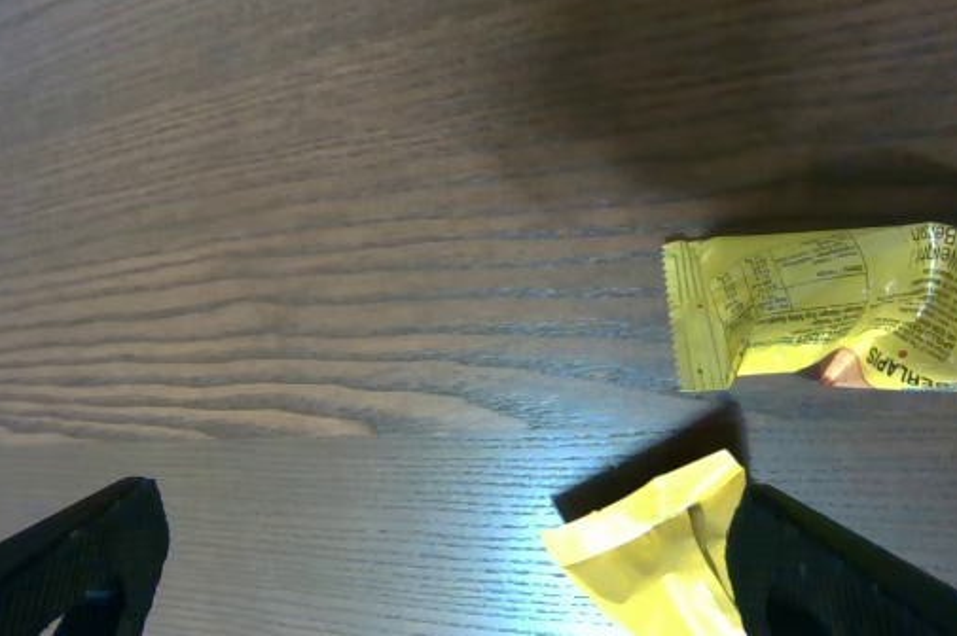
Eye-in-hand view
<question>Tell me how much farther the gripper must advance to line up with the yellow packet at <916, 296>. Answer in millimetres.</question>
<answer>63 mm</answer>
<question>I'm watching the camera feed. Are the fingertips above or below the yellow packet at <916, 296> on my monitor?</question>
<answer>below</answer>
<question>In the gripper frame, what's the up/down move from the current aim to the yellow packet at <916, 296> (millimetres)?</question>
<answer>up: 7 mm</answer>
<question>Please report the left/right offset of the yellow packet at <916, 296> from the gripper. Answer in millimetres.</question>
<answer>right: 116 mm</answer>
